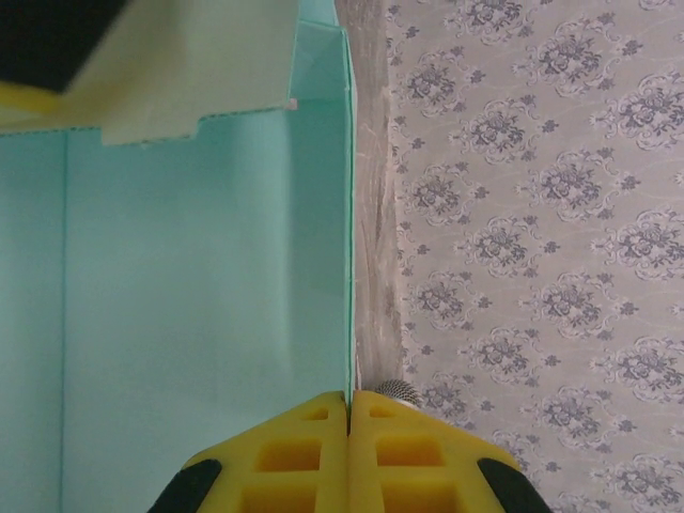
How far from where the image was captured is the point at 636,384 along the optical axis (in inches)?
15.08

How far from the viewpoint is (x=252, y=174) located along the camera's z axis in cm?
13.7

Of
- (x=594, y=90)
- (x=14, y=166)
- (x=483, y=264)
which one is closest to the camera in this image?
(x=14, y=166)

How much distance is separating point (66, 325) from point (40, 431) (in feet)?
0.107

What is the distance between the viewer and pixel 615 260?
379 mm

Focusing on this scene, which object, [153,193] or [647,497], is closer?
[153,193]

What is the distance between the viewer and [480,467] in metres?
0.061

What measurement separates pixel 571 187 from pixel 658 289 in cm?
11.7

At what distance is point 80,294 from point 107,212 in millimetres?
28

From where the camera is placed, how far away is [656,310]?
36.9cm

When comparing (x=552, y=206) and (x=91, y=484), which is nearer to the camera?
(x=91, y=484)

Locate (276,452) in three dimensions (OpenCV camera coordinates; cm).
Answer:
(-1.2, 3.4, 7.2)

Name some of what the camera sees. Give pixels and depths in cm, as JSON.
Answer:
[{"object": "standing wall", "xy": [322, 235], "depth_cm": 13.3}]

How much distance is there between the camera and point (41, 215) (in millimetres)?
134

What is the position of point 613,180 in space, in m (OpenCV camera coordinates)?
(0.243, -0.069, 0.371)

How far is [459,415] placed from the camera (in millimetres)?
467

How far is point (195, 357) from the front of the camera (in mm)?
134

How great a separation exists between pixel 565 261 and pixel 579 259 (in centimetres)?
1.2
